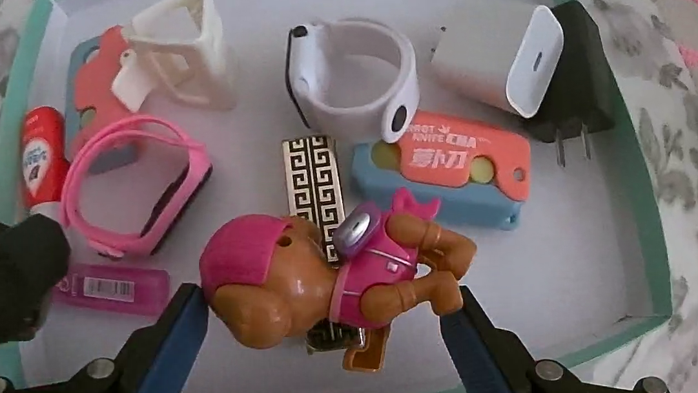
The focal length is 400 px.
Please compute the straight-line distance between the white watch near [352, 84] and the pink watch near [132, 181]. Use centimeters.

Around 11.1cm.

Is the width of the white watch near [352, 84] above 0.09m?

No

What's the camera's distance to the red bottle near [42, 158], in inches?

The red bottle near [42, 158] sits about 6.1in away.

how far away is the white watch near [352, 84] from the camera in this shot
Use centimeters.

Depth: 17.8cm.

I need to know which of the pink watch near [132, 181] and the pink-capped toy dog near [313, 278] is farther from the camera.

Farther: the pink watch

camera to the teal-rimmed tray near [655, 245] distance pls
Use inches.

5.0in, roughly.

